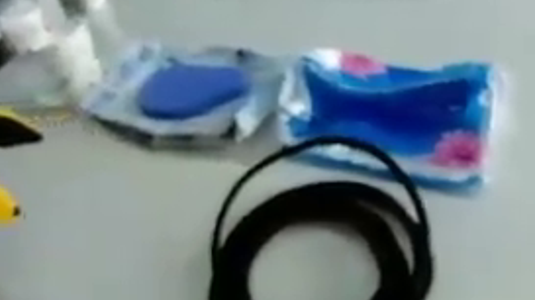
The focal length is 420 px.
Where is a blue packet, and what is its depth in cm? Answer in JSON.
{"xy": [424, 114], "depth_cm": 24.6}
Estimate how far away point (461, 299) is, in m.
0.167
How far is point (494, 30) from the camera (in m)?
0.334
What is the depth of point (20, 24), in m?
0.359
